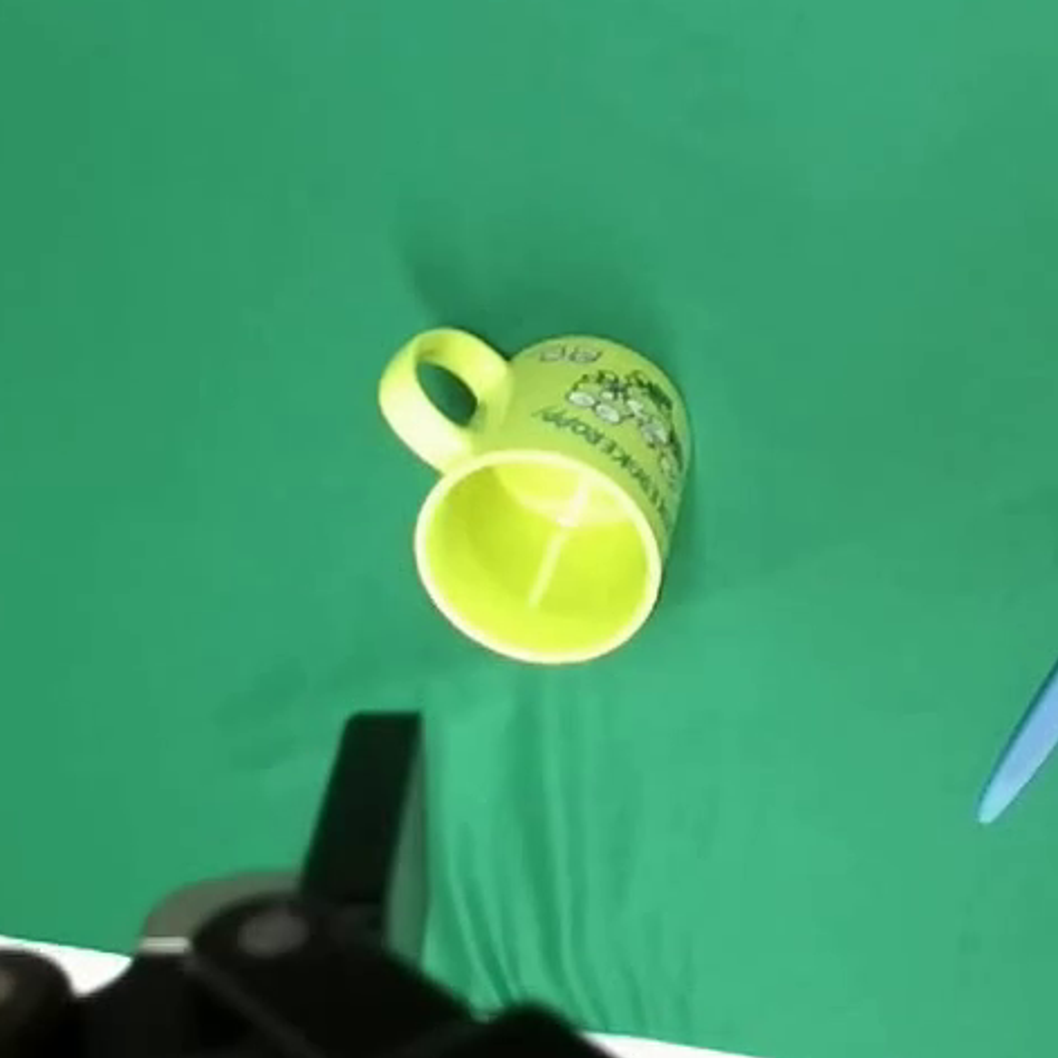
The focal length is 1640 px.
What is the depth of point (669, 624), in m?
0.687
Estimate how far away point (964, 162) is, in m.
0.564
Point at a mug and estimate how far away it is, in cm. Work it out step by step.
Pixel: (565, 456)
Opposite edges: (522, 659), (538, 344)
Size in the image = sqrt((538 - 522)^2 + (659 - 344)^2) = 315 px
True size ≈ 11.9 cm
Distance from the camera = focal length * true size / size in the image = 1640 * 11.9 / 315 = 62.0 cm
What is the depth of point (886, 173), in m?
0.572
